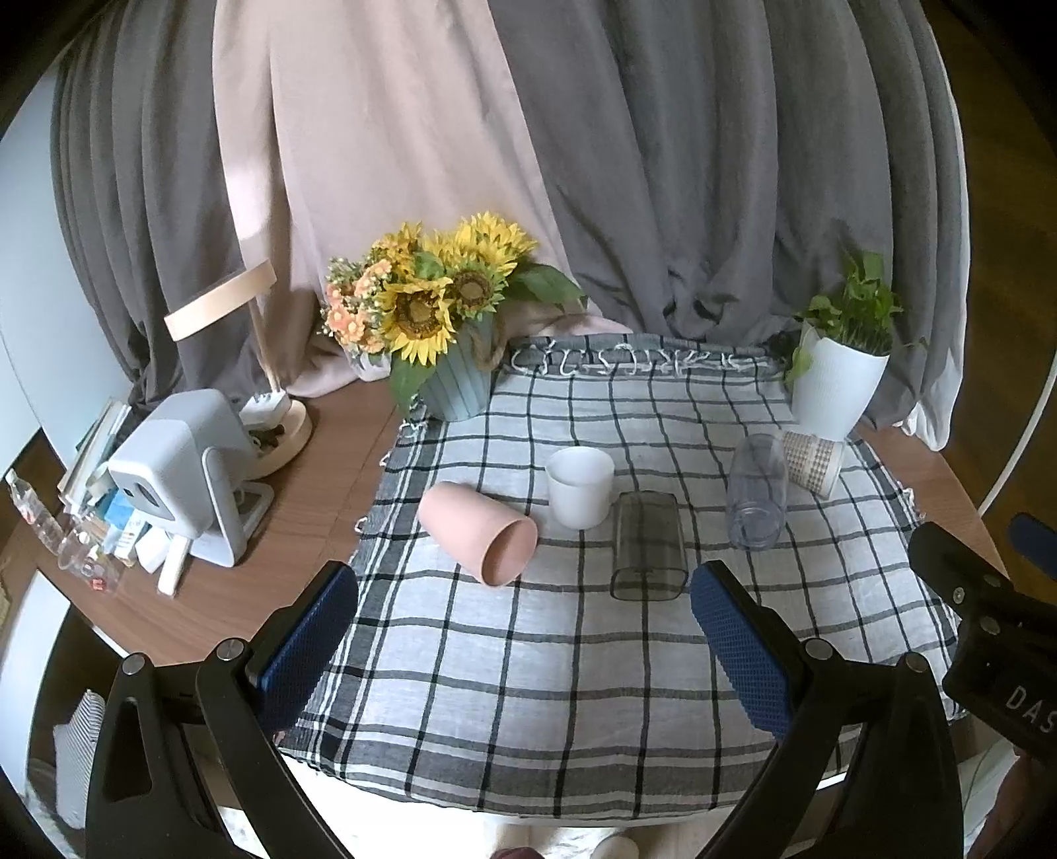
**Question:** How far does the pink cup at pixel (489, 538) extend at its longest?
**Answer:** I'd put the pink cup at pixel (489, 538) at 12 cm.

**Question:** The checkered paper cup at pixel (812, 460) and the checked cloth at pixel (545, 696): which of them is farther from the lens?
**Answer:** The checkered paper cup sits farther back.

**Question:** What does the pink cup at pixel (489, 538) measure across?
**Answer:** 7 cm wide.

**Question:** Estimate, in the real 3D scene, the distance from the white plant pot at pixel (831, 395) to the pink cup at pixel (489, 538).
**Answer:** It comes to 48 cm.

**Question:** From the checkered paper cup at pixel (812, 460), how far is the checked cloth at pixel (545, 696)?
**Answer:** roughly 38 cm

